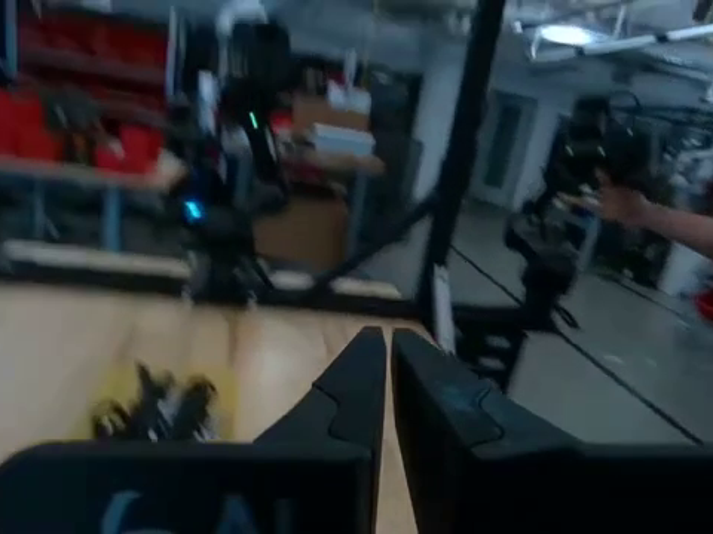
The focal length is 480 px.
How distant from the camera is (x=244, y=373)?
0.628 metres

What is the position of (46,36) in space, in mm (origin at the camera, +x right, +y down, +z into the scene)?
(-2467, -1840, 3775)

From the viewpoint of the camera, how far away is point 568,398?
2.662m

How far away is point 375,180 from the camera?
293.0 cm

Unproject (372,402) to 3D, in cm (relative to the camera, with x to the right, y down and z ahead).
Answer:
(0.2, 2.0, 7.0)

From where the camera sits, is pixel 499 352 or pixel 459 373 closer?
pixel 459 373

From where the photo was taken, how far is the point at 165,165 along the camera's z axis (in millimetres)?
2469

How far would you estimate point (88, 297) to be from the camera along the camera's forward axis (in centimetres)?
75.5

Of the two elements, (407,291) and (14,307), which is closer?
(14,307)

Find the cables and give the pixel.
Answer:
[158, 405]

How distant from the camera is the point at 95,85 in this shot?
393.7 centimetres

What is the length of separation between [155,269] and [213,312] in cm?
18.3

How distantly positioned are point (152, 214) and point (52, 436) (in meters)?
3.791

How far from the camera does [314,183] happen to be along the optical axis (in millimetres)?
2705

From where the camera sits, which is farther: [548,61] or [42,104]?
[548,61]

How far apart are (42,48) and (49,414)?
4.412 m

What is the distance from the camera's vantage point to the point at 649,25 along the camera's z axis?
4499 millimetres

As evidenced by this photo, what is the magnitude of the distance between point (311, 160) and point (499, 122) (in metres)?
3.228
